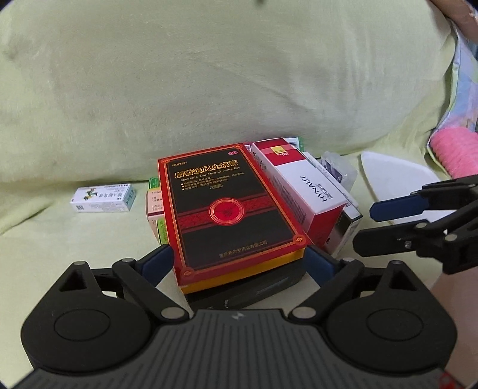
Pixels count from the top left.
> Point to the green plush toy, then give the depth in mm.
I can't find the green plush toy in this picture.
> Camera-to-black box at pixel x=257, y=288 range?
~194 mm
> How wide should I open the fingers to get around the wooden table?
I'd need a view that shows the wooden table, and this one doesn't.
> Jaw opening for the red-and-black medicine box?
~107 mm
